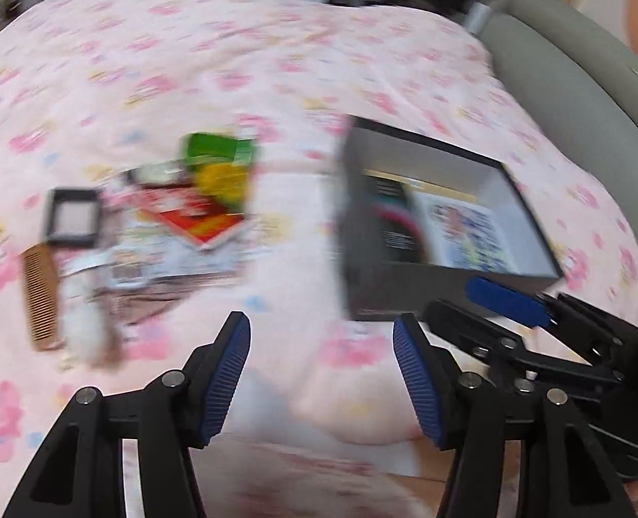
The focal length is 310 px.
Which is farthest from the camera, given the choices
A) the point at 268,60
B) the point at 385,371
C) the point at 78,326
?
the point at 268,60

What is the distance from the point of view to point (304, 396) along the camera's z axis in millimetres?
272

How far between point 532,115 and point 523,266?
2.514 feet

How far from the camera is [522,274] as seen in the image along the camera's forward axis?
302 mm

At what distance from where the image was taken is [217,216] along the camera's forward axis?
0.34 metres

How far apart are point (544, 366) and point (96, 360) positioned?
12.36 inches

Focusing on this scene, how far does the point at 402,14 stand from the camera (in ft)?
2.83

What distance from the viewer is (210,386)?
7.8cm

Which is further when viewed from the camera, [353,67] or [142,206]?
[353,67]

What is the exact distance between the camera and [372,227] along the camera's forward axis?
29.2 cm

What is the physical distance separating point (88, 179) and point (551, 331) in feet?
1.56

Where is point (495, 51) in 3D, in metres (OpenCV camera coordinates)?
(0.732, -0.846, 0.928)

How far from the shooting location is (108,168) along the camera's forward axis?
12.64 inches

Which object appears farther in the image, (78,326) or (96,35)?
(96,35)

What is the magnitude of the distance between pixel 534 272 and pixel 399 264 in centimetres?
29.7

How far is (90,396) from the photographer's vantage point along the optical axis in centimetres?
6.4

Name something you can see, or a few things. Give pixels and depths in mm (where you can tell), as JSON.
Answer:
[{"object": "dark open box", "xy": [448, 284], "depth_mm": 286}, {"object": "grey headboard", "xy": [600, 76]}, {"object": "red card", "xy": [199, 221], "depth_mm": 331}, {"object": "wooden comb", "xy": [41, 299]}]

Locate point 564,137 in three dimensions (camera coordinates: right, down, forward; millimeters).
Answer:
(788, -376, 713)
